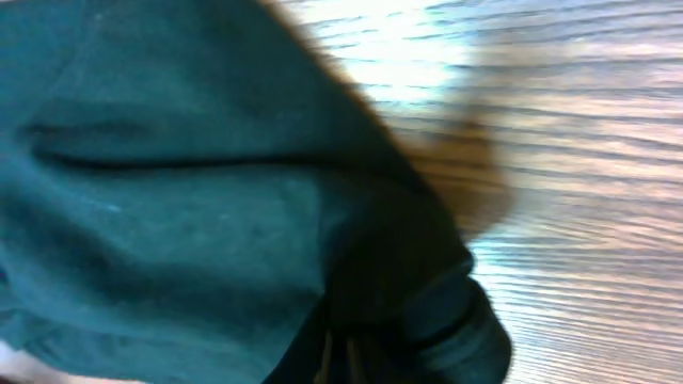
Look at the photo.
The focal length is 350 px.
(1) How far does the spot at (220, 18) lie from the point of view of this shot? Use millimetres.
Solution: 140
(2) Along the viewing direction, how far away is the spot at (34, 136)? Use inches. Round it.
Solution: 7
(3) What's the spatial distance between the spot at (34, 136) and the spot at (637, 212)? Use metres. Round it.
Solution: 0.28
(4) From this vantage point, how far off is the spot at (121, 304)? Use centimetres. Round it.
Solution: 21
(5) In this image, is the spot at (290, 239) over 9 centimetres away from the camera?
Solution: yes
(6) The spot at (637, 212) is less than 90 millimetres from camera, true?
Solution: no
